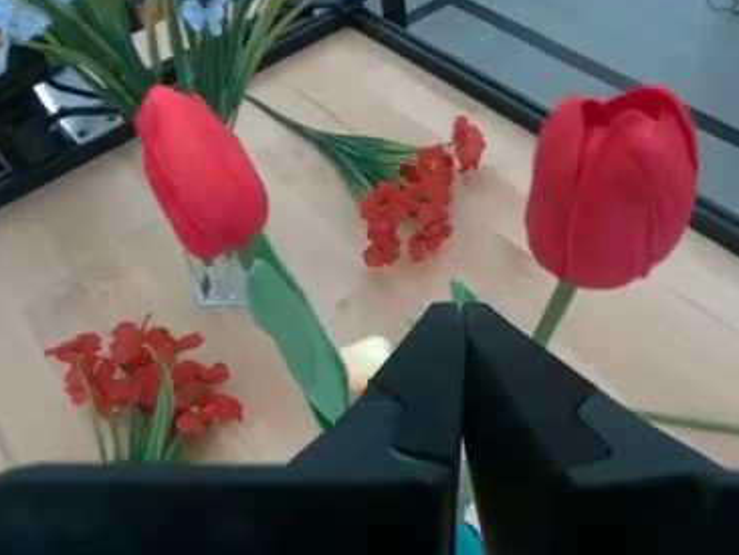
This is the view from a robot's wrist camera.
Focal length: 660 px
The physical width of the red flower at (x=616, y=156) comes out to 0.032 m.
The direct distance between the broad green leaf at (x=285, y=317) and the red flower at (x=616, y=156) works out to 0.100 m.
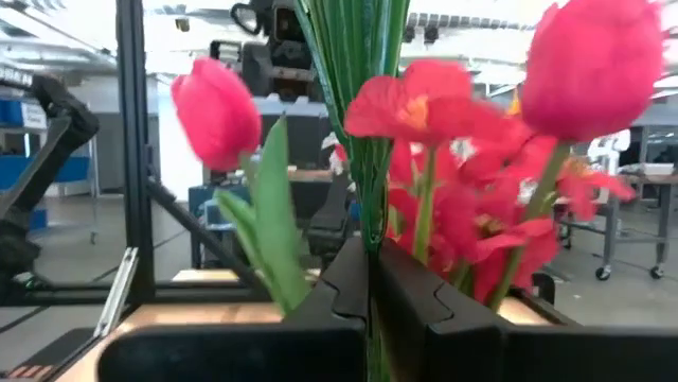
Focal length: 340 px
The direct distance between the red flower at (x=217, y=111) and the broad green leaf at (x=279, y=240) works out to 0.053 m.
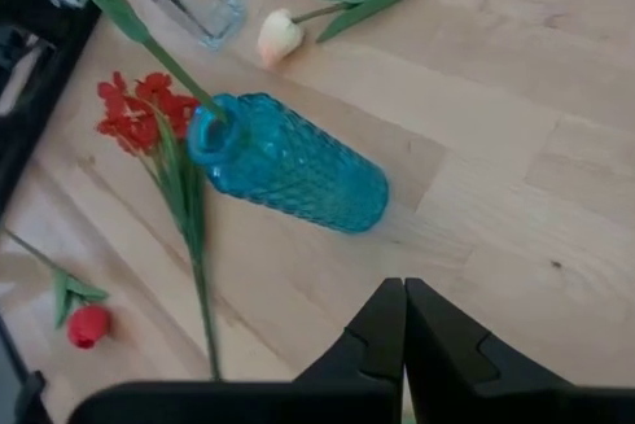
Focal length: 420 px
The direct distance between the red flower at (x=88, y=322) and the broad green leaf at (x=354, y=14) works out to 0.372 m.
